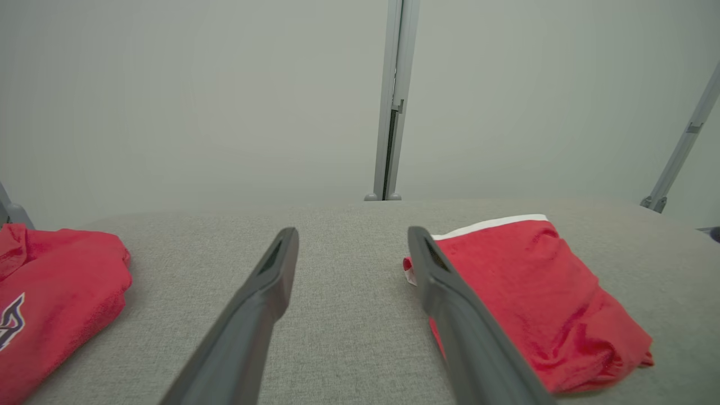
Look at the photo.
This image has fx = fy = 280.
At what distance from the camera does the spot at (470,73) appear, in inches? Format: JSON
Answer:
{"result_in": 27.3}
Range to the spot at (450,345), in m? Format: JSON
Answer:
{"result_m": 0.068}
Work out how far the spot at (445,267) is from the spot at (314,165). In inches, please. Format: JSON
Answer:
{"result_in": 27.1}
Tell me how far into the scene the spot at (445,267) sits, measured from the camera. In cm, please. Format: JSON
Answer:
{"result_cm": 8.5}
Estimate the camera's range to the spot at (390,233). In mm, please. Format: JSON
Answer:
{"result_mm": 368}
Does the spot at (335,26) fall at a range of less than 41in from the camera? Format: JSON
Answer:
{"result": true}
